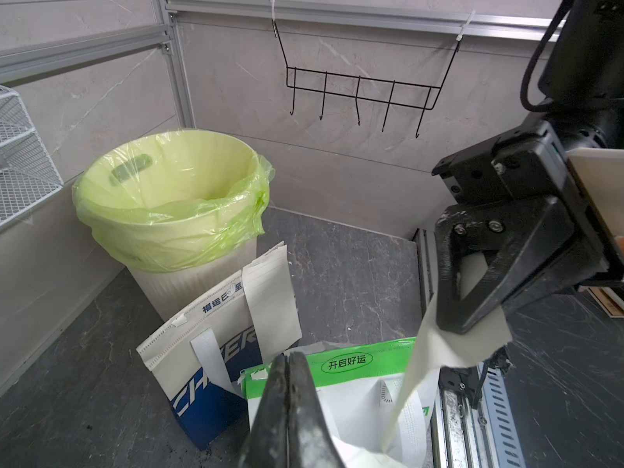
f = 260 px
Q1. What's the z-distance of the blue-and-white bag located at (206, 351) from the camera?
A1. 29.4 cm.

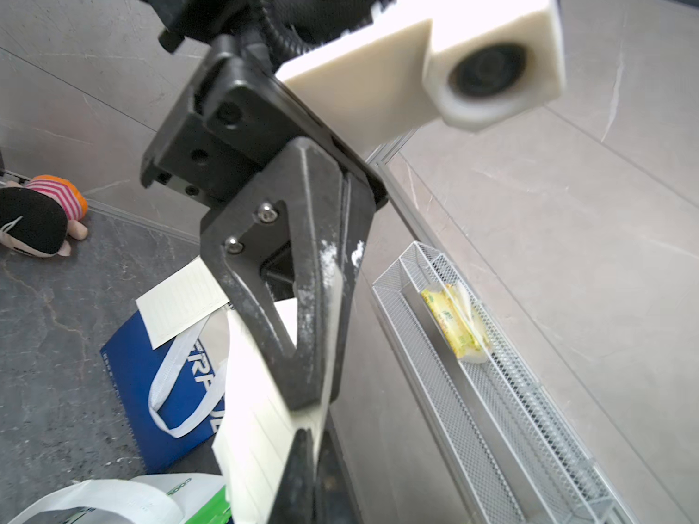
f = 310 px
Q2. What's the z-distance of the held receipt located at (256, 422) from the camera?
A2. 9.6 cm.

